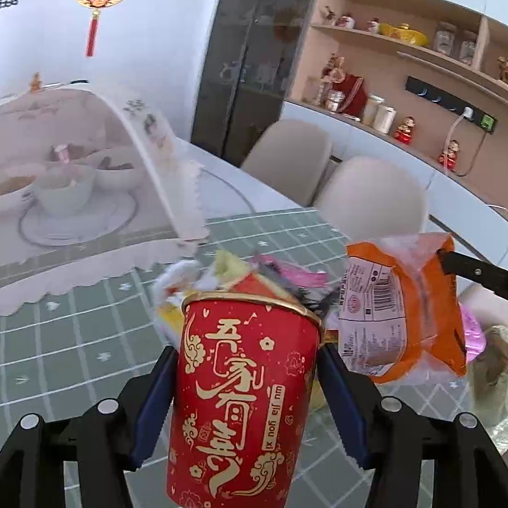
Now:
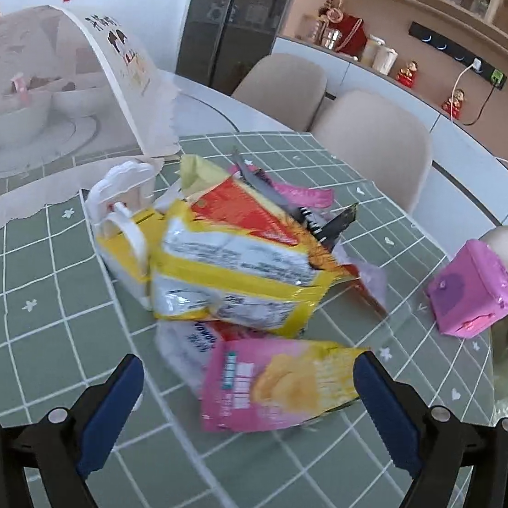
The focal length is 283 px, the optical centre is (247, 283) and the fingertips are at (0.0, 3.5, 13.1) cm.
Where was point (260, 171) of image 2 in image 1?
[272, 262]
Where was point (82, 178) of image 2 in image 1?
[133, 257]
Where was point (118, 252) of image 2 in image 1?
[173, 322]
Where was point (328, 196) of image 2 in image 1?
[323, 277]
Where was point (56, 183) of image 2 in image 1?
[112, 260]
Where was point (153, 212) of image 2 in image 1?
[196, 292]
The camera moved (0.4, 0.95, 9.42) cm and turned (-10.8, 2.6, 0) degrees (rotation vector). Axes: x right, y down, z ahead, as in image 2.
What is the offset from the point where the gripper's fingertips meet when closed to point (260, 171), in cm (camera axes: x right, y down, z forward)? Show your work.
Same point in image 1: (272, 262)
Lens distortion: too large to triangulate
Depth by eye ~ 21.6 cm
Right of the camera ~ 1.0 cm
Down from the camera ~ -9.0 cm
From the fingertips = (right, down, depth) - fingertips = (1.0, -9.0, 21.6) - (0.0, 3.5, 13.1) = (1.0, -12.5, 8.5) cm
Is that point where the fingertips would close? no
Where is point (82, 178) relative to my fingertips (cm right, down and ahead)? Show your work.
Same point in image 1: (133, 257)
Lens distortion: too large to triangulate
Depth by eye ~ 25.2 cm
Right of the camera ~ -17.7 cm
Down from the camera ~ -11.3 cm
From the fingertips = (right, down, depth) - fingertips = (-17.7, -11.3, 25.2) - (0.0, 3.5, 13.1) = (-17.7, -14.8, 12.1) cm
Is that point where the fingertips would close? no
